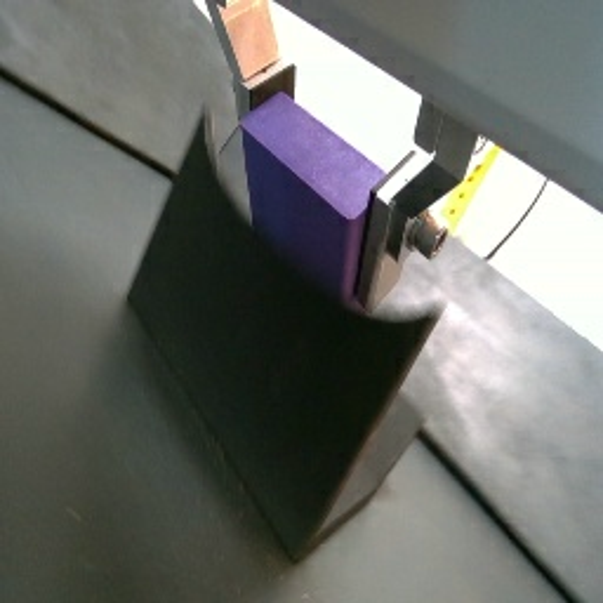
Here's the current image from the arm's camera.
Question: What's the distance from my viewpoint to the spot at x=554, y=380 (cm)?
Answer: about 34.1 centimetres

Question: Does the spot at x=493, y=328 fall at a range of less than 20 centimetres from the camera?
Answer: no

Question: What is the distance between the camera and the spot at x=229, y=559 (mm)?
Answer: about 103 millimetres

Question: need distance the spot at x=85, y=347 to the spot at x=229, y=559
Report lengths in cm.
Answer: about 7.4 centimetres

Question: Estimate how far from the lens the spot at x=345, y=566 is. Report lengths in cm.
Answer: about 13.2 centimetres

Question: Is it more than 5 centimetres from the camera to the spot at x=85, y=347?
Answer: yes

